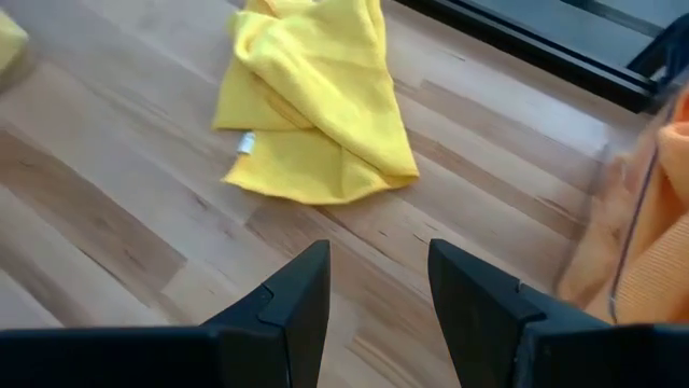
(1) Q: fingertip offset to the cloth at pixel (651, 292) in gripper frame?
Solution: right by 148 mm / down by 57 mm / forward by 57 mm
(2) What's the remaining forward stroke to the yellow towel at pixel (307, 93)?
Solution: about 198 mm
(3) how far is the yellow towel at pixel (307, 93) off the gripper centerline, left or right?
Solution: left by 46 mm
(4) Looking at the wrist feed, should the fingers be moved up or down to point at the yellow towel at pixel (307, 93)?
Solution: up
